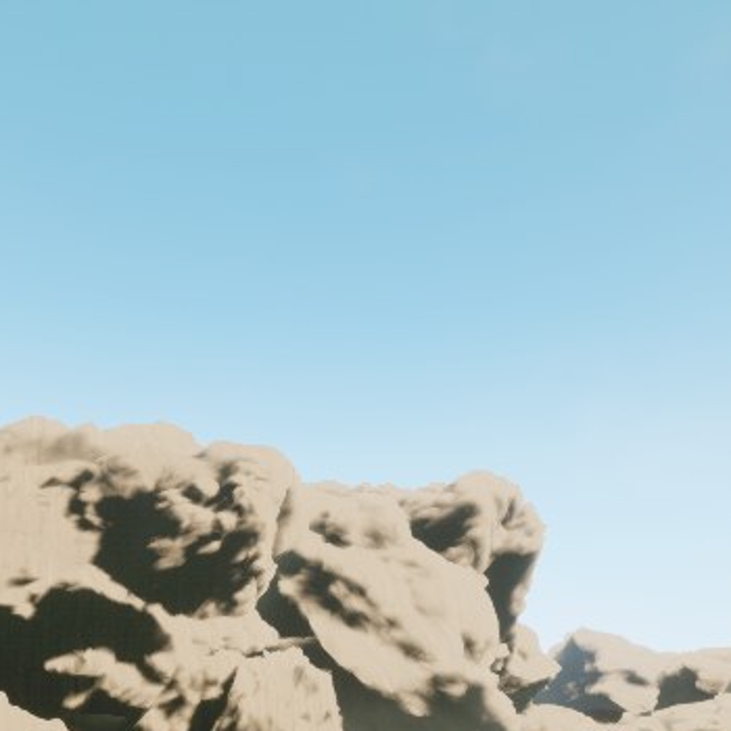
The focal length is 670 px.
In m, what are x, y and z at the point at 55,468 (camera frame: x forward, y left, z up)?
(64.63, 31.39, -10.97)

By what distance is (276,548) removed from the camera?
67.3m

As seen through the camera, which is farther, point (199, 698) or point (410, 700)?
point (410, 700)

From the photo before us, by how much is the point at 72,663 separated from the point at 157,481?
19.7m

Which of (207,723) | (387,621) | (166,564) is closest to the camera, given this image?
(207,723)

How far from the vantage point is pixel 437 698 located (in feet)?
216

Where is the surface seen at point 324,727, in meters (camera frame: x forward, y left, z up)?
(58.85, 3.93, -34.92)

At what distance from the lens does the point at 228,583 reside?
58.9 meters

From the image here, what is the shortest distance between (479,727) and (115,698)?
37.6 m

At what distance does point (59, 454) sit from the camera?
219 feet

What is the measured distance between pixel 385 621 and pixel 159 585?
98.1 feet

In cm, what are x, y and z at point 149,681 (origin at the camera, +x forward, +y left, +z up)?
(4920, 1738, -2565)

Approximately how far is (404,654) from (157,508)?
31.9 meters

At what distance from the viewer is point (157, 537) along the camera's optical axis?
189 feet

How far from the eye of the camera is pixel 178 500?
200 feet

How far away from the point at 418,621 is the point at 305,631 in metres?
13.4

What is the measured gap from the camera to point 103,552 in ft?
190

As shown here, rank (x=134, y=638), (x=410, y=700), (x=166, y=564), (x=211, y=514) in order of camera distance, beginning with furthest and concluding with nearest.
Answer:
(x=410, y=700)
(x=211, y=514)
(x=166, y=564)
(x=134, y=638)

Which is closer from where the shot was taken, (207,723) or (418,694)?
(207,723)

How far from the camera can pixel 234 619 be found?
5737cm

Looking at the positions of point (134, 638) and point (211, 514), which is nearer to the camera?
point (134, 638)

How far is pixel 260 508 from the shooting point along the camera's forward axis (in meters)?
61.9

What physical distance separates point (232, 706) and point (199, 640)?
675cm
